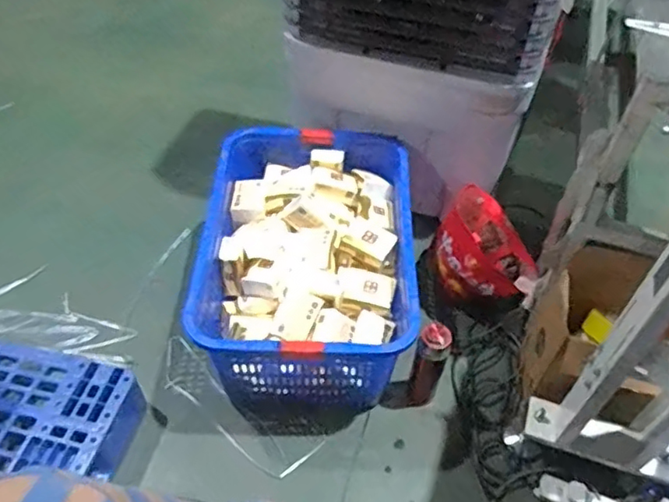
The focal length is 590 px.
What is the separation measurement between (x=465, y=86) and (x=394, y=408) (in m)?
0.844

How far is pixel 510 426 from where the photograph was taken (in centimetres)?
145.7

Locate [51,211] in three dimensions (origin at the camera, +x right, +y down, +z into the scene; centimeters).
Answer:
(-90.9, -12.6, 194.5)

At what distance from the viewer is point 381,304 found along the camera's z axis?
1.413m

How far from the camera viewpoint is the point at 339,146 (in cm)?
162.6

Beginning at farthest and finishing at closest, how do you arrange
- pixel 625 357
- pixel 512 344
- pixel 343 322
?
pixel 512 344, pixel 343 322, pixel 625 357

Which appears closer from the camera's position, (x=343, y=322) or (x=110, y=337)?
(x=343, y=322)

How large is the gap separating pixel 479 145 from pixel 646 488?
918 mm

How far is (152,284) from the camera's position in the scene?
5.527 ft

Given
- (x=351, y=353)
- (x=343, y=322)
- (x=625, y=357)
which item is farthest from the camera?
(x=343, y=322)

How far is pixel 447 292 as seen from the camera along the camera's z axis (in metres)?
1.614

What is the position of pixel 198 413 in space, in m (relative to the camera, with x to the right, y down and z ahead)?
(-0.346, 0.417, 1.533)

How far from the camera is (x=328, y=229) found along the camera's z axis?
151.5cm

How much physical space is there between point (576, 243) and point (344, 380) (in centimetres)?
61.6

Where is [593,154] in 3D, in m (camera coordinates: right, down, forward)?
(0.522, -0.194, 1.160)

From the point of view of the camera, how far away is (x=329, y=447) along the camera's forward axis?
1437 mm

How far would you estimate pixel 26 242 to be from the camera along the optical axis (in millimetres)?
1859

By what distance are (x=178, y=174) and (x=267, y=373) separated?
3.076 ft

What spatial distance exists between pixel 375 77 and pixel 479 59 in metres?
0.272

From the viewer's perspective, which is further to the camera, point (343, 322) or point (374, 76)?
point (374, 76)

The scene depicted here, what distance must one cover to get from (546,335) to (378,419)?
0.470m

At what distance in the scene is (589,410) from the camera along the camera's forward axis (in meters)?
1.190
